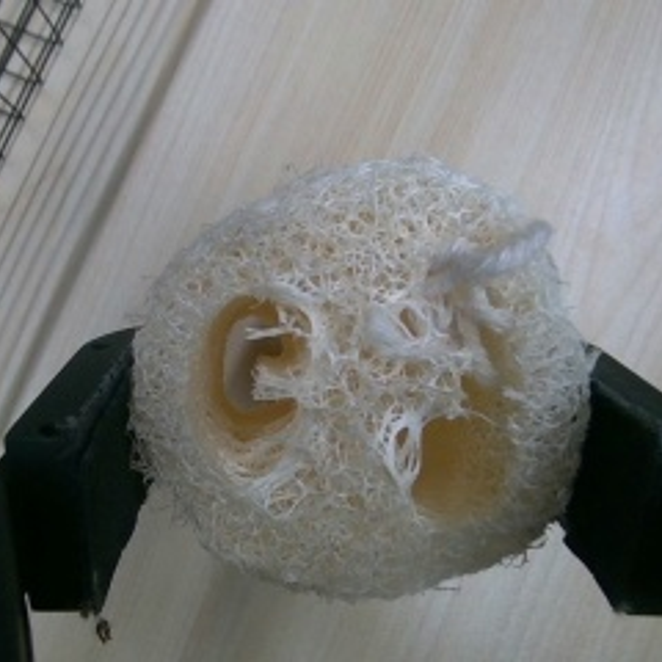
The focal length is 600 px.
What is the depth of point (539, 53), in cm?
18.6
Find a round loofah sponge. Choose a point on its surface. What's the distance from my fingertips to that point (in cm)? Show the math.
Where the fingertips would meet: pixel (332, 371), depth ~ 11.4 cm
Round loofah sponge: pixel (359, 409), depth ~ 6.5 cm
Forward = object depth - fingertip depth = 6.5 - 11.4 = -4.9 cm
Right of the fingertips ~ -0.1 cm
Down from the fingertips ~ 0.1 cm
Total distance = sqrt(forward**2 + right**2 + down**2) = sqrt((-4.9)**2 + (-0.1)**2 + 0.1**2) = 4.9 cm
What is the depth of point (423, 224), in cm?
6.1
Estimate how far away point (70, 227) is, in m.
0.181
